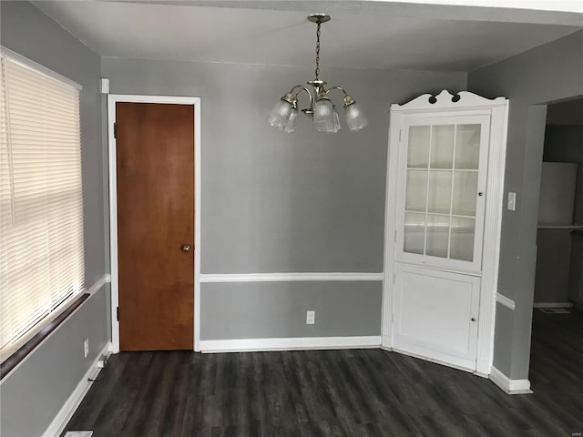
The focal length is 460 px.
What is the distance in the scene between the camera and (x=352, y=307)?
4.16 metres

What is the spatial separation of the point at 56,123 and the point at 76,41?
75cm

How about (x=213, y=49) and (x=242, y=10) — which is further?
(x=213, y=49)

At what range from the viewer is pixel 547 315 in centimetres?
513

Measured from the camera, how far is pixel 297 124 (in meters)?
3.90

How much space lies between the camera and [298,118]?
3.90 m

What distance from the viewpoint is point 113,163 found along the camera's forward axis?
3762mm

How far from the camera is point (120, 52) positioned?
351 centimetres

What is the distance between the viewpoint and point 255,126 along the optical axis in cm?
385

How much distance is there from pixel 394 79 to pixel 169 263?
2477 millimetres

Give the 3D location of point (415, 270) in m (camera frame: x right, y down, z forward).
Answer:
(1.06, 0.44, 3.93)

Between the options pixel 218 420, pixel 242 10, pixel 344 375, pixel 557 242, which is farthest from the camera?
pixel 557 242

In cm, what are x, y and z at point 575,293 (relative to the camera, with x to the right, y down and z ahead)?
(325, 86, 530)

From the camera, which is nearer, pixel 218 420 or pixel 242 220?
pixel 218 420

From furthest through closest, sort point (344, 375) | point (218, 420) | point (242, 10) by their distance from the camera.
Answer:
point (344, 375)
point (218, 420)
point (242, 10)

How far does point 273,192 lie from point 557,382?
8.80 ft

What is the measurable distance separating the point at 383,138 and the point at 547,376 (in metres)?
2.33

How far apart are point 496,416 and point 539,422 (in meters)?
0.26

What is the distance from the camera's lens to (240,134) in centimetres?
385

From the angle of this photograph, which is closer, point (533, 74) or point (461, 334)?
point (533, 74)

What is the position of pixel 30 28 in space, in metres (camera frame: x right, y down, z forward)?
(-1.33, -0.97, 2.36)

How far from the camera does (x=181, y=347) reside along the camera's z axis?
403cm

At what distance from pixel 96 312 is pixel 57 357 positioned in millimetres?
837
